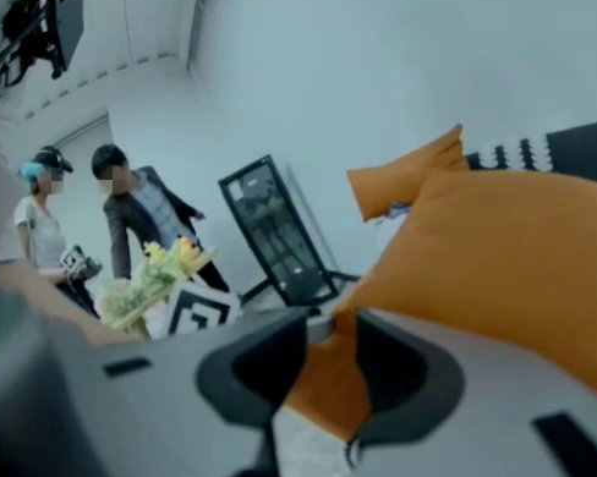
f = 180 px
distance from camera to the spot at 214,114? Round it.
1.69 m.
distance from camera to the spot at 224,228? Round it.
1.85 m.
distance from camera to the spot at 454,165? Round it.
0.29 m.
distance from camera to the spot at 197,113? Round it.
1.65 m.
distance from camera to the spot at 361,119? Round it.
0.59 m.
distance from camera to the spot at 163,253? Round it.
0.41 m.
